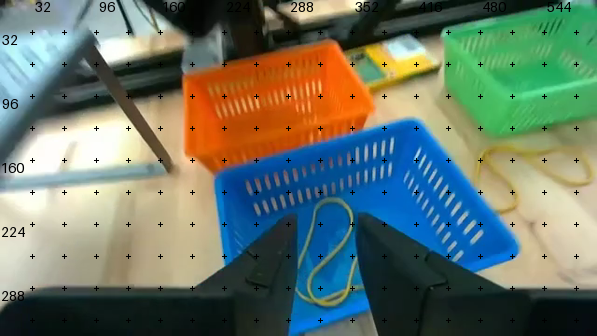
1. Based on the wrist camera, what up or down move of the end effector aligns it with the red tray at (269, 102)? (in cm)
Measured in the wrist cam image, the red tray at (269, 102)'s vertical distance from the end effector's aim line is 1.3cm up.
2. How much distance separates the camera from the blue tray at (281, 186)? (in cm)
The blue tray at (281, 186) appears at a camera distance of 22.9cm.
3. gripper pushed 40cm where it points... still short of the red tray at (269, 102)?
no
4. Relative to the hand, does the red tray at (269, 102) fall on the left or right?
From the hand's current position, the red tray at (269, 102) is to the left.
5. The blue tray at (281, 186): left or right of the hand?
Horizontally, the blue tray at (281, 186) is offset from the gripper to the left.
